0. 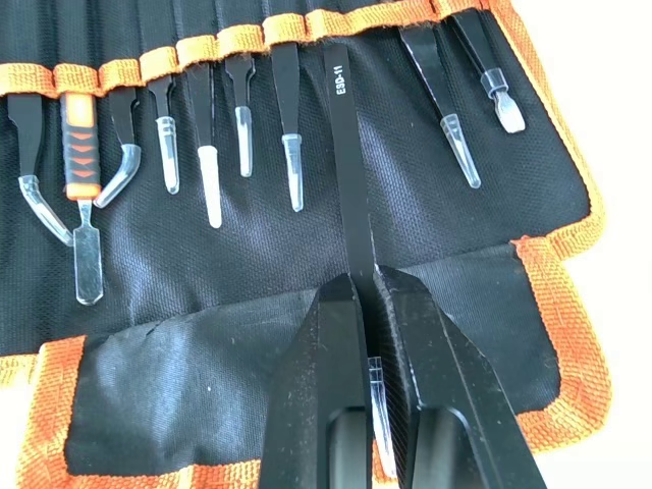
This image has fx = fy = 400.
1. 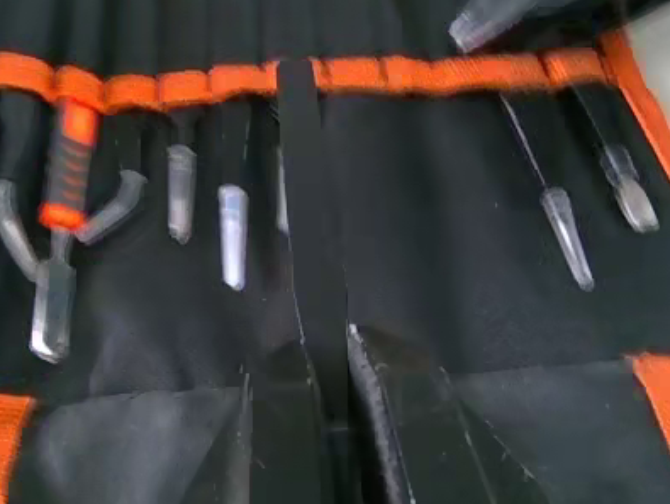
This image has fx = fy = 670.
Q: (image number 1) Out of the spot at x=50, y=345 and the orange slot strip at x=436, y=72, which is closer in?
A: The spot at x=50, y=345
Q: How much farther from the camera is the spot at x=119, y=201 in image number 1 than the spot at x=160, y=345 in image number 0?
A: 0.050 meters
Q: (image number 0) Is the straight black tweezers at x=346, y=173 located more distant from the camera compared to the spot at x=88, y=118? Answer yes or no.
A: No
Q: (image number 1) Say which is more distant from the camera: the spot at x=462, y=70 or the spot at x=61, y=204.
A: The spot at x=462, y=70
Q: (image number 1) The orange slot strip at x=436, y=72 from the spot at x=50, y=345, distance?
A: ~0.124 meters
